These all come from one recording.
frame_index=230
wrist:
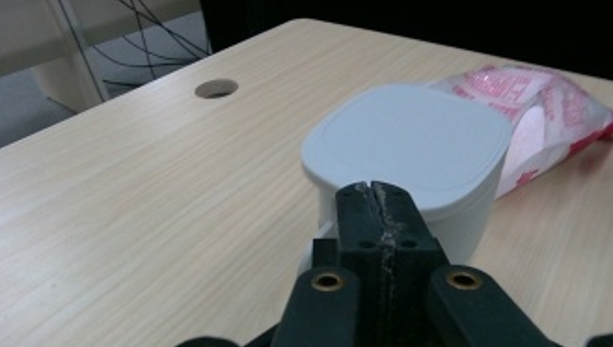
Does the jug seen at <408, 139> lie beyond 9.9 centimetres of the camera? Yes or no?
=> Yes.
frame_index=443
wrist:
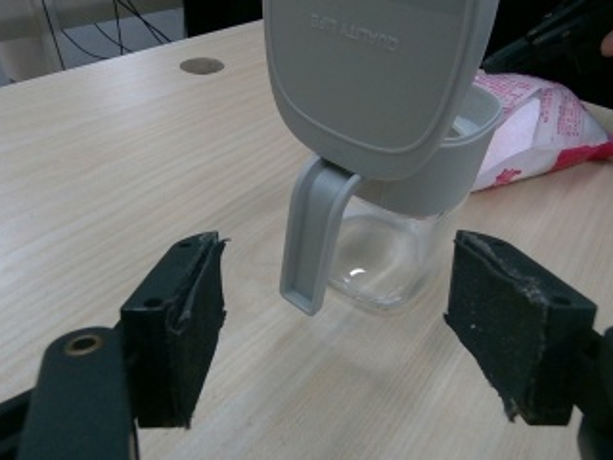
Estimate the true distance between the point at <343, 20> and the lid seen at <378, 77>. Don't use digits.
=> Two centimetres.
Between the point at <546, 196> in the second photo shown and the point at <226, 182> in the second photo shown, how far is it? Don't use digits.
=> Twenty-five centimetres.
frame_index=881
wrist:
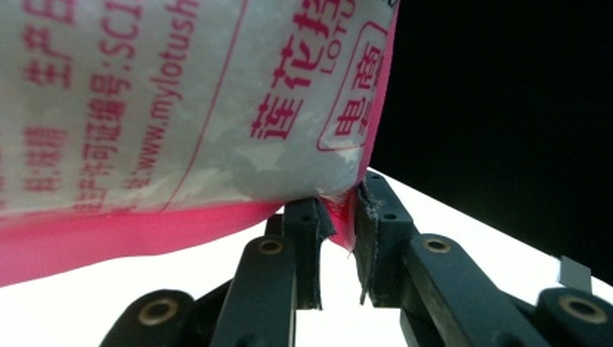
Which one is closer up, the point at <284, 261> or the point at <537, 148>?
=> The point at <284, 261>.
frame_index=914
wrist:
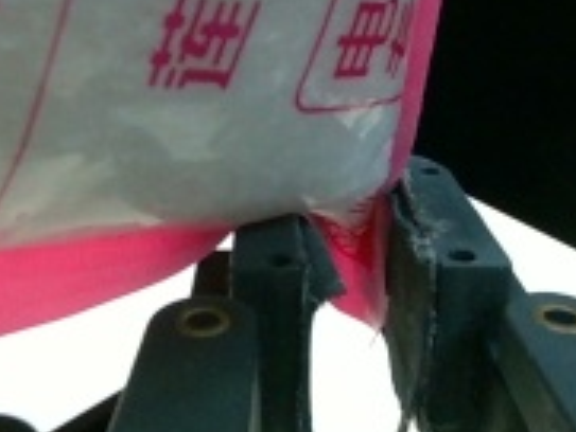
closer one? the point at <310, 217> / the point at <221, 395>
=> The point at <221, 395>.
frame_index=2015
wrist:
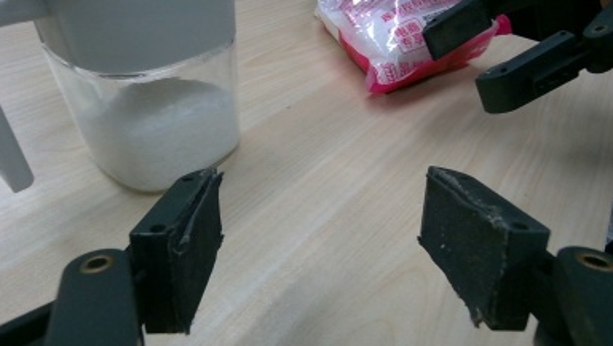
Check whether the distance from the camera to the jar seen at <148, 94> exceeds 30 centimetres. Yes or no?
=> No.
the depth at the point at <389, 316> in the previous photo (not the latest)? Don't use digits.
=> Nine centimetres.
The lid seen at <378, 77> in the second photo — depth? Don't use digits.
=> Thirteen centimetres.
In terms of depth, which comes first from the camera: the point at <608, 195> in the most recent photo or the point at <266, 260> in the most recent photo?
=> The point at <266, 260> in the most recent photo.
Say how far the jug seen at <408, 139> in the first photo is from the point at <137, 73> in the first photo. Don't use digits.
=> Two hundred seven centimetres.
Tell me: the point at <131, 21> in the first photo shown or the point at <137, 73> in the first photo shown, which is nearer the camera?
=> The point at <131, 21> in the first photo shown.
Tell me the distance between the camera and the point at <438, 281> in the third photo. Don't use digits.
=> Six centimetres.
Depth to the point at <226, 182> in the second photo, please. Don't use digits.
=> Thirty centimetres.
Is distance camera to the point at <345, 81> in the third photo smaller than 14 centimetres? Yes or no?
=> Yes.
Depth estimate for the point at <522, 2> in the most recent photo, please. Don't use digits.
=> Twenty centimetres.
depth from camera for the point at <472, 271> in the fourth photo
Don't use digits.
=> Eight centimetres.
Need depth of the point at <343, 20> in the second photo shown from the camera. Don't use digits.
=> Thirteen centimetres.
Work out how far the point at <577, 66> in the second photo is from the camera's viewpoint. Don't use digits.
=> Thirty-six centimetres.
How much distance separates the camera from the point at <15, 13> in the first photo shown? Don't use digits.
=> One hundred forty-one centimetres.
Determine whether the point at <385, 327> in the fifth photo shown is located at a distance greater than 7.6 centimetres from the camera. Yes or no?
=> Yes.
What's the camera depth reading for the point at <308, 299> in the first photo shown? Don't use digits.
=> Seven centimetres.
